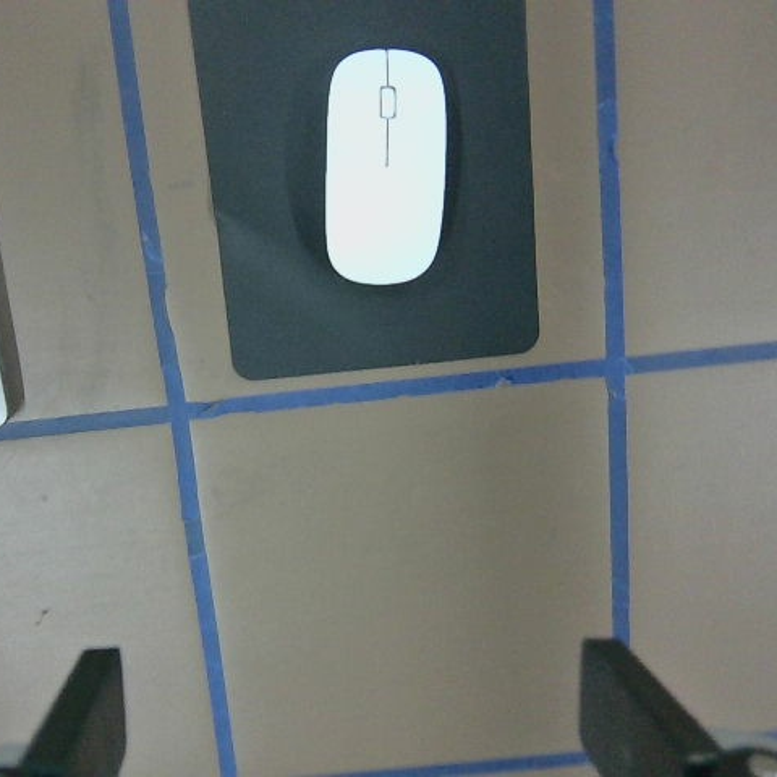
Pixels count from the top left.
- What's the left-right separation from the fingertips to the mouse at (386,161)? (in cm)
- The lateral move that lines the hand up with the mouse at (386,161) is 3.1 cm right.
- How far does the camera sit from the mouse at (386,161)? (in cm)
- Measured from the camera, the mouse at (386,161) is 35.8 cm away.
